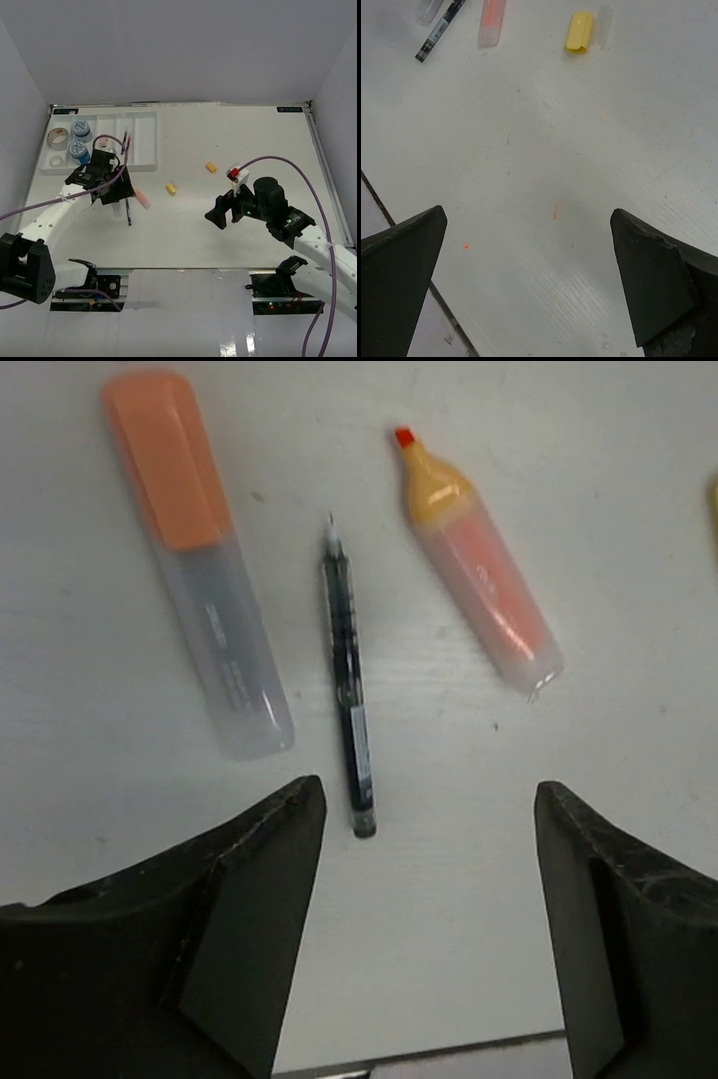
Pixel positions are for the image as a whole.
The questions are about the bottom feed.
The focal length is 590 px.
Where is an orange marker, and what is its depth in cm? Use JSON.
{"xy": [474, 556], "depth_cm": 19.9}
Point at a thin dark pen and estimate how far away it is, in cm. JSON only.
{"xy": [347, 681], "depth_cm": 21.1}
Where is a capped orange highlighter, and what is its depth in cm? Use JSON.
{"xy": [198, 556], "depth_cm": 17.3}
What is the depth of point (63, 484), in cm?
16.8
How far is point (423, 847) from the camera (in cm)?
25.8
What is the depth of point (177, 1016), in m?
0.072
